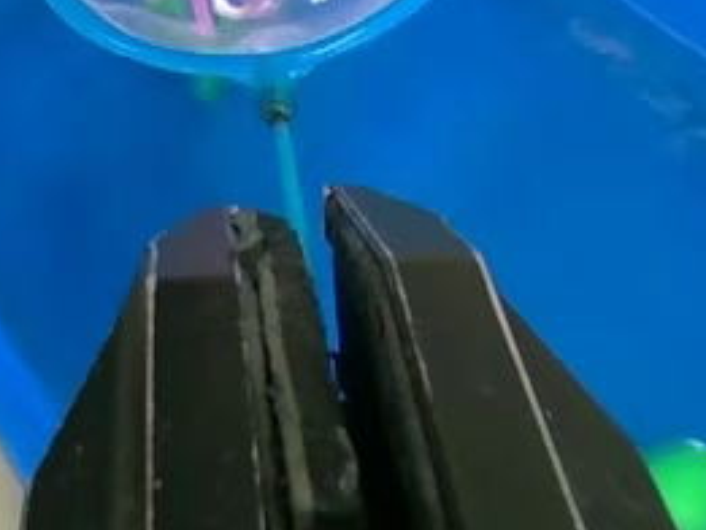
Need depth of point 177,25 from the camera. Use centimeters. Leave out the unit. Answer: 17.3
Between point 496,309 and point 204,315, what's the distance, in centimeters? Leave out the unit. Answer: 2.0
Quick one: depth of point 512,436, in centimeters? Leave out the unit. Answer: 6.4
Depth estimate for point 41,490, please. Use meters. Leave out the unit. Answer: 0.063
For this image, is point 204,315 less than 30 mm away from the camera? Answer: No
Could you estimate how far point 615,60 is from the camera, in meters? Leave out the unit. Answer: 0.257
